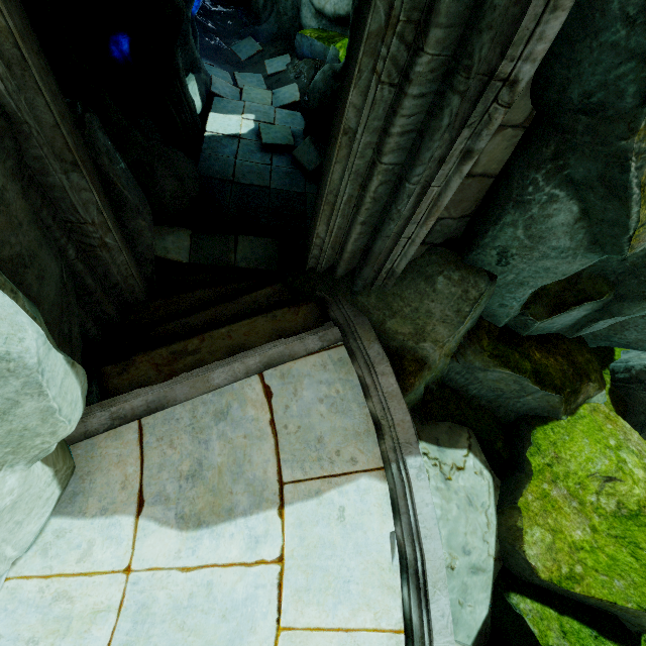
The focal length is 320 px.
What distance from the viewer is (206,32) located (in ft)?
33.9

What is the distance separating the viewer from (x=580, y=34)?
197cm

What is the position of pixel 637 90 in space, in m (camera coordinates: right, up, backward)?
(1.91, 1.41, -1.96)

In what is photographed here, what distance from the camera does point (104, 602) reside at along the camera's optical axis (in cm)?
289

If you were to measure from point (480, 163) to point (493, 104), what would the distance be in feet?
1.93

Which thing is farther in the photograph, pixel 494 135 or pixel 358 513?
pixel 358 513

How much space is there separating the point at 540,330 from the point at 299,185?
224 inches

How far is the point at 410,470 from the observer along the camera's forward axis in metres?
3.79

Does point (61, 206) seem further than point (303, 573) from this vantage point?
No

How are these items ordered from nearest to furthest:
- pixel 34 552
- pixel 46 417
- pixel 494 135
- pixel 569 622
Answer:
pixel 46 417 < pixel 494 135 < pixel 34 552 < pixel 569 622

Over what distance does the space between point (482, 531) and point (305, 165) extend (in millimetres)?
7764

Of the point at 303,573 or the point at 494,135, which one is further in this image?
the point at 303,573

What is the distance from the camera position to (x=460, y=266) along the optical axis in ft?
12.7

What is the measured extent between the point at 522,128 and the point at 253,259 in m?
4.47

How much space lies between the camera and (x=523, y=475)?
15.5 ft

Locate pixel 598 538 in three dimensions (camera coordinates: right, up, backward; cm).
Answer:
(380, -298, -446)

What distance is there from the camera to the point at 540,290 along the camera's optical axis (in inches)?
180

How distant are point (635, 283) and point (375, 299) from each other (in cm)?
327

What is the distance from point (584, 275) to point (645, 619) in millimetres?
4463

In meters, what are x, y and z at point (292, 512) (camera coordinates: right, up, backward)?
(-0.34, -2.06, -3.52)

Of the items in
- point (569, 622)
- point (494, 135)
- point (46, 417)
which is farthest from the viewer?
point (569, 622)

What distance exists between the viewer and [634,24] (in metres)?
1.78

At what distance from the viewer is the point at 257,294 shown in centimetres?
507
